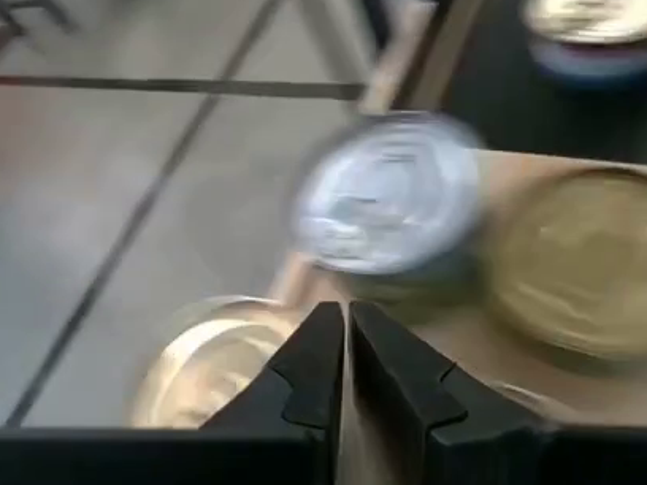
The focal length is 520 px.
Input: How far is the silver lid at column 387, row 192 laterally from where the fingertips are? Use a full sentence.
Output: The off-center distance of the silver lid at column 387, row 192 from the gripper centerline is 25 mm right.
Input: how far do I still have to push forward to be even with the gold lid at column 617, row 257
Use a full sentence.
Output: Along the tool axis, the gold lid at column 617, row 257 sits beyond the tool tip by 87 mm.
Input: Forward distance along the gripper's axis, fingertips to the silver lid at column 387, row 192? Use a full sentence.
Output: Looking down the gripper's axis, the fingertips are behind the silver lid at column 387, row 192 by 117 mm.
Input: Is the gold lid at column 617, row 257 left or right of the gripper, and by how much? Use a full sentence.
Output: To line the gripper up with the gold lid at column 617, row 257, it needs to move 111 mm right.
